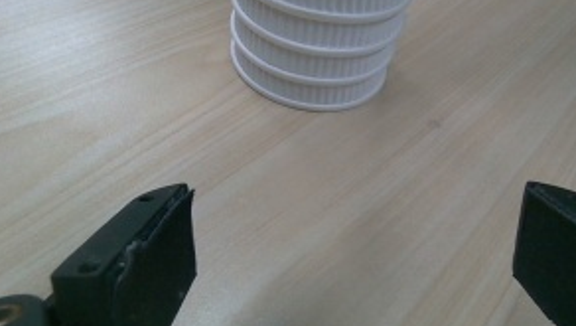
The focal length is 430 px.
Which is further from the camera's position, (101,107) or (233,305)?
(101,107)

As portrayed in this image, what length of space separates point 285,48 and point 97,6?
4.59 inches

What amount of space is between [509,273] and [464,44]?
0.149 metres

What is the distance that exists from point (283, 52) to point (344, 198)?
6.5 centimetres

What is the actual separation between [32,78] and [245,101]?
0.299 feet

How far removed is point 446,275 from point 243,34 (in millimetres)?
129

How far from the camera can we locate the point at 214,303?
13.6 centimetres

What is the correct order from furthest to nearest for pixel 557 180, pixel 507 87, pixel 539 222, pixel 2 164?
pixel 507 87 > pixel 557 180 > pixel 2 164 > pixel 539 222

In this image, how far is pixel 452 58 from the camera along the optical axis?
0.238m

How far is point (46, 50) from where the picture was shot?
20.4cm

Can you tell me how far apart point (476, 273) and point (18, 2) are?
0.247 m

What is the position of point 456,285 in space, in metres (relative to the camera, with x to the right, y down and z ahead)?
(0.060, 0.043, 0.147)

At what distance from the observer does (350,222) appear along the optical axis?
0.160 meters

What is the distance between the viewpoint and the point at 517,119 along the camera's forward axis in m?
0.210

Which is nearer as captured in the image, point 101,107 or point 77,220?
point 77,220

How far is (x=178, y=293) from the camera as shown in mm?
88

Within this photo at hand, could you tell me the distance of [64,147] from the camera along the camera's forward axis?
0.557 feet

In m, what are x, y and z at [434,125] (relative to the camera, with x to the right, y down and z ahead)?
(0.070, -0.018, 0.200)

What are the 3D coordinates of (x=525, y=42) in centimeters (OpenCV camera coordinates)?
(14.8, -7.5, 25.9)

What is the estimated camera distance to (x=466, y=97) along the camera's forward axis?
21.6 cm

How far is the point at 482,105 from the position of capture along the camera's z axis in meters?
0.213

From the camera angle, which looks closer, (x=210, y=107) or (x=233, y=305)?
(x=233, y=305)

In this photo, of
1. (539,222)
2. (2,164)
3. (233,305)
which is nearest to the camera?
(539,222)
